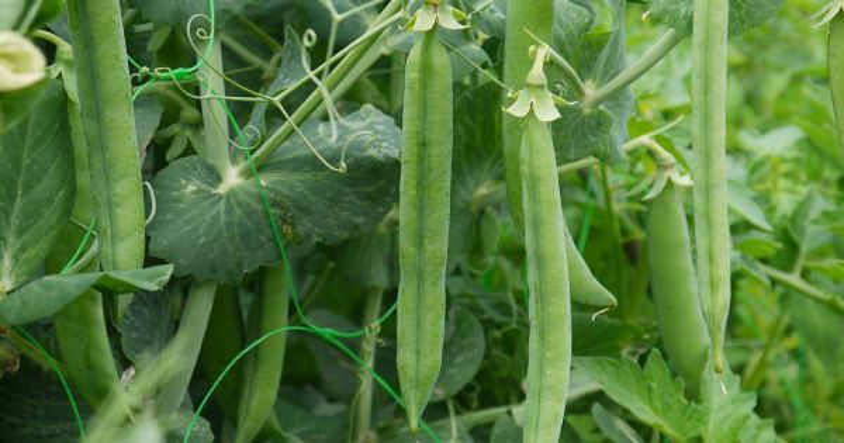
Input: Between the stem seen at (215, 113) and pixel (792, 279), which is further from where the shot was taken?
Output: Pixel (792, 279)
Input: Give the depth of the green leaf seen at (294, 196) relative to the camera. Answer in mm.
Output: 472 mm
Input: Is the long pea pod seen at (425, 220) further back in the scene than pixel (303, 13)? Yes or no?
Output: No
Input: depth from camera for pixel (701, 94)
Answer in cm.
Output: 41.5 cm
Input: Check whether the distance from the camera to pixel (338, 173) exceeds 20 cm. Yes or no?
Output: Yes
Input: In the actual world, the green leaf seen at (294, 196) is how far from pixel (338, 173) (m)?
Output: 0.012 m
